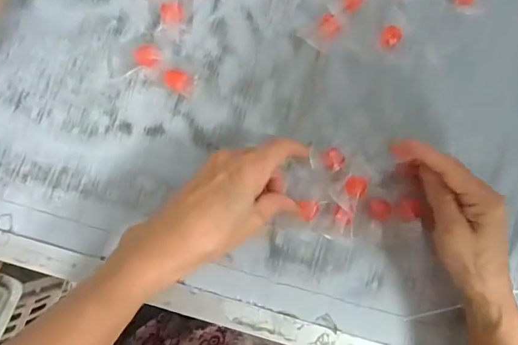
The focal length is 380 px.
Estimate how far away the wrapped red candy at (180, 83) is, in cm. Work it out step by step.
Opposite edges: (163, 81), (193, 81)
Real size ≈ 2.9 cm
Size in the image = 193 - 163 = 30 px
Distance from the camera = focal length · real size / size in the image = 380 · 2.9 / 30 = 36.7 cm
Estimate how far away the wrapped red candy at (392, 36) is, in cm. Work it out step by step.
Opposite edges: (391, 25), (391, 48)
Real size ≈ 2.3 cm
Size in the image = 48 - 25 = 23 px
Distance from the camera = focal length · real size / size in the image = 380 · 2.3 / 23 = 38.0 cm
